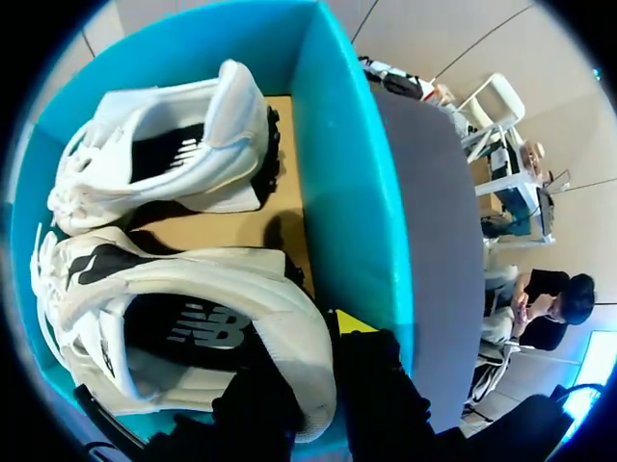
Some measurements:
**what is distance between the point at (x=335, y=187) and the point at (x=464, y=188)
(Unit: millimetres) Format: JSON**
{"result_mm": 294}

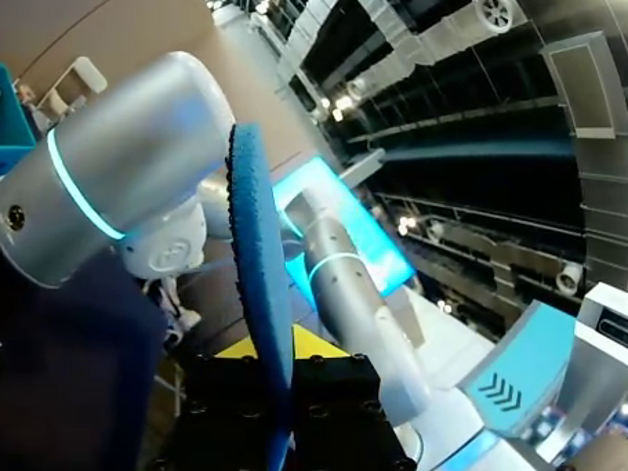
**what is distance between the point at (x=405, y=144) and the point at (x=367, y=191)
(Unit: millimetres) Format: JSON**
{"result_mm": 2589}

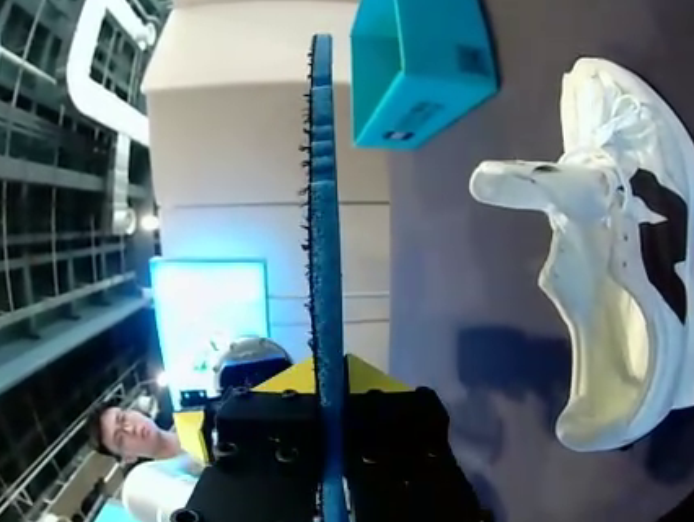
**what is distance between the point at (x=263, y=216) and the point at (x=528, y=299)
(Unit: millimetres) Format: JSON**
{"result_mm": 1763}

